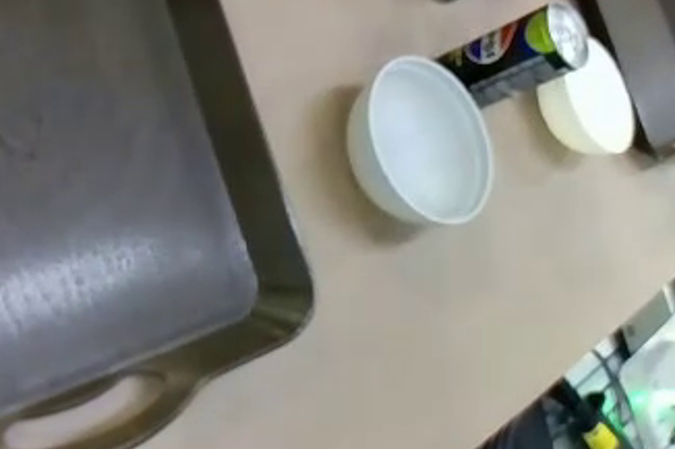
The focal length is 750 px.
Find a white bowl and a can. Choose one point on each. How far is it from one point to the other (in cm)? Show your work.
White bowl: at (419, 139), depth ≈ 52.2 cm
Can: at (533, 48), depth ≈ 51.6 cm
Difference across the image ≈ 10.3 cm
Depth difference = 52.2 - 51.6 = 0.6 cm
Straight-line distance = √(difference across the image² + depth difference²) = √(10.3² + 0.6²) = 10.3 cm
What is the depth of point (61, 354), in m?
0.32
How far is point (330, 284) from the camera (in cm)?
46.5
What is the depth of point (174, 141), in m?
0.40
